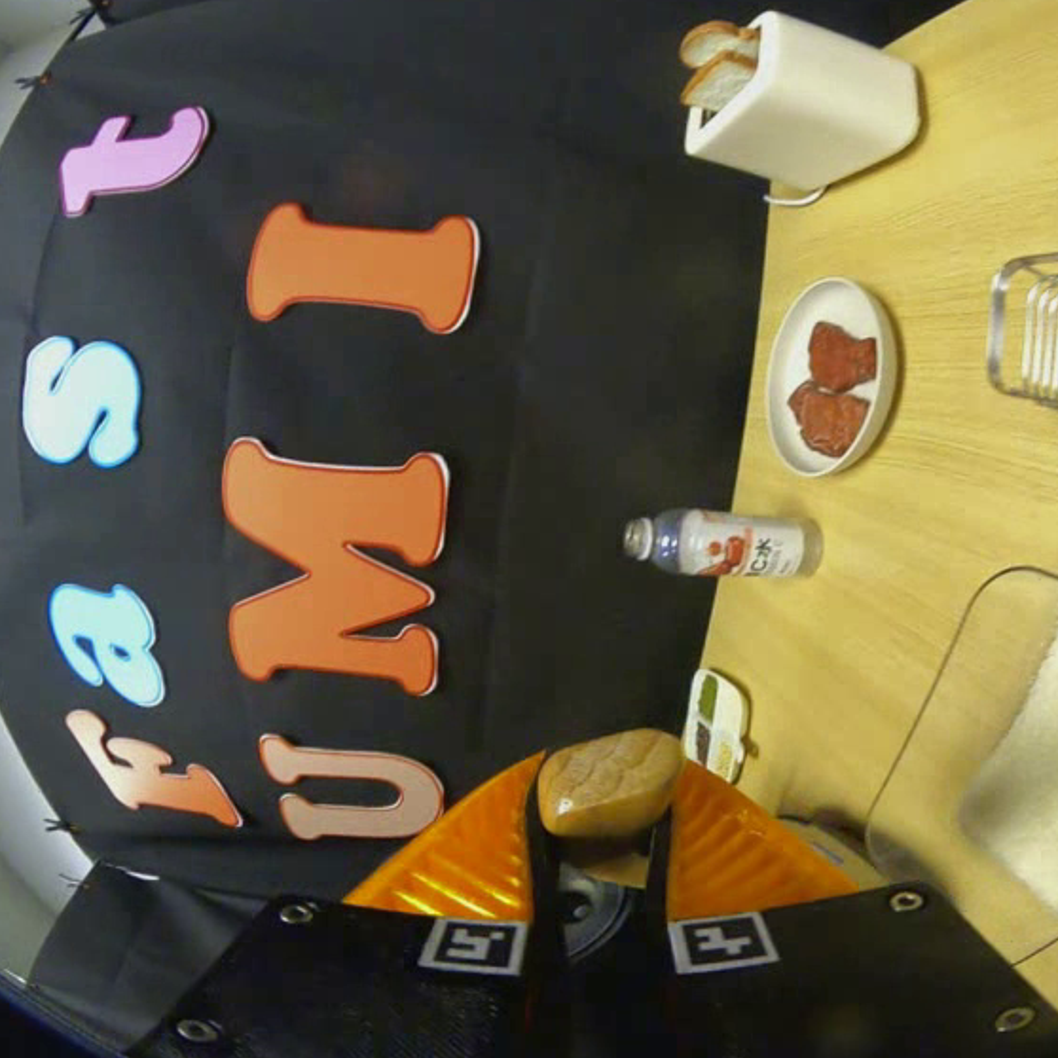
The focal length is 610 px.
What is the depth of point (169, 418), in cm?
66.9
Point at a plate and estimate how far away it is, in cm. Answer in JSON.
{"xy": [835, 304], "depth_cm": 52.1}
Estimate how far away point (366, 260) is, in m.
0.688
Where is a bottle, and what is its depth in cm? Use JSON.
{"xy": [691, 541], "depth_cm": 53.6}
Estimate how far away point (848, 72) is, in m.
0.342
